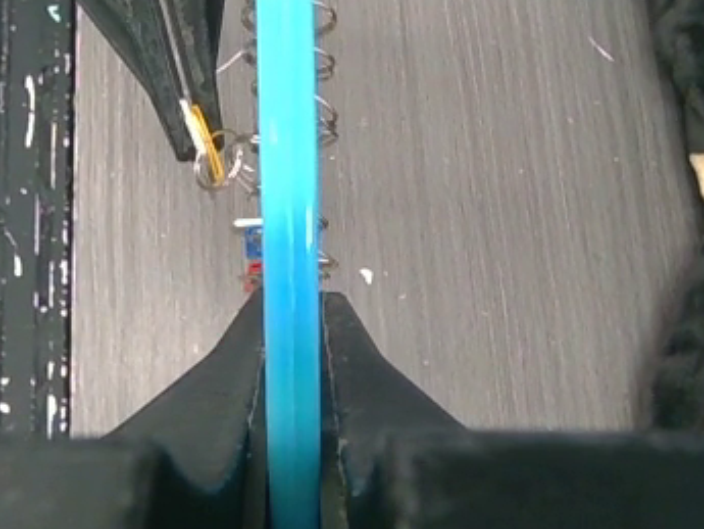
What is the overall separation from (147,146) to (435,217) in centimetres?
20.0

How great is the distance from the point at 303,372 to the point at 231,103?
48.1cm

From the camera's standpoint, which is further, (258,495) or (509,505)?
(258,495)

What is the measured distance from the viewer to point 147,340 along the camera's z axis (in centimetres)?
51.0

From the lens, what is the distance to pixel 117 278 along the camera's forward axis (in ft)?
1.68

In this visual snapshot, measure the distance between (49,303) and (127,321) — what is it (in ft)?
0.17

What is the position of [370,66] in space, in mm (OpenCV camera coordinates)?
(13, -140, 558)

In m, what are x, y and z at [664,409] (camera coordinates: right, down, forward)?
(0.188, 0.087, 0.499)

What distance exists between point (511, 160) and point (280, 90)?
50.0 cm

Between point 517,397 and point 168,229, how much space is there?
0.25 meters

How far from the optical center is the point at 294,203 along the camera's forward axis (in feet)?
0.26

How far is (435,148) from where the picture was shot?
0.56 metres

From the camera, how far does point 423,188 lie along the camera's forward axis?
0.55 metres

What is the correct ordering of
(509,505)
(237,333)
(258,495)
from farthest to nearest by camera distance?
(237,333) → (258,495) → (509,505)

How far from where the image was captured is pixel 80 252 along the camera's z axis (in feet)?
1.68

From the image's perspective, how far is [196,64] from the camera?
22.2cm

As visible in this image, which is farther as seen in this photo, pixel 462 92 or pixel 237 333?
pixel 462 92

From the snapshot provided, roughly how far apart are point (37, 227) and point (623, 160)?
0.40 metres

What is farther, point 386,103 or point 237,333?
point 386,103

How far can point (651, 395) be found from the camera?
509 millimetres

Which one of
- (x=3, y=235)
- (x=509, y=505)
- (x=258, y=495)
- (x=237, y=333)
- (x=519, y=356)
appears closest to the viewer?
(x=509, y=505)

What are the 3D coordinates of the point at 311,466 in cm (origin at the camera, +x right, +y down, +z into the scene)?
(-0.4, 2.1, 8.4)

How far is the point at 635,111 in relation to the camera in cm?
57.9
